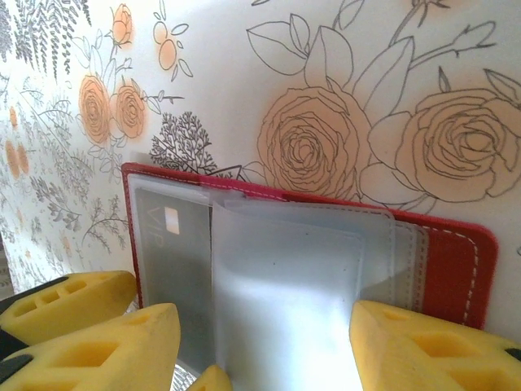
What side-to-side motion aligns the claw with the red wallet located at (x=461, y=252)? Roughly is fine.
Right 0.05 meters.
